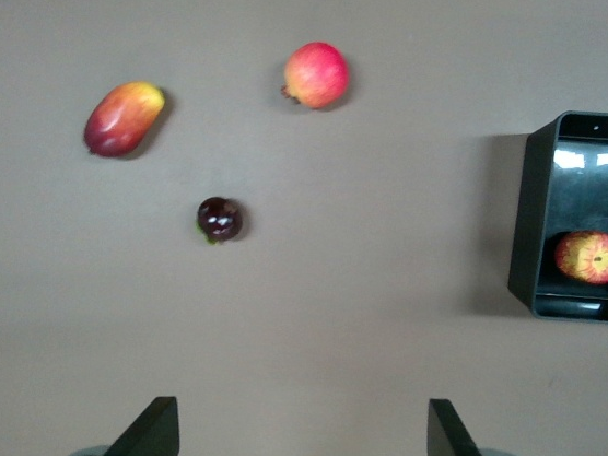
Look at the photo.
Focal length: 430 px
Aiming the tool tip at the small dark fruit without moving forward requires 133 mm left and 80 mm up.
Along the gripper's pointing direction, the small dark fruit lies ahead of the fingertips by 397 mm.
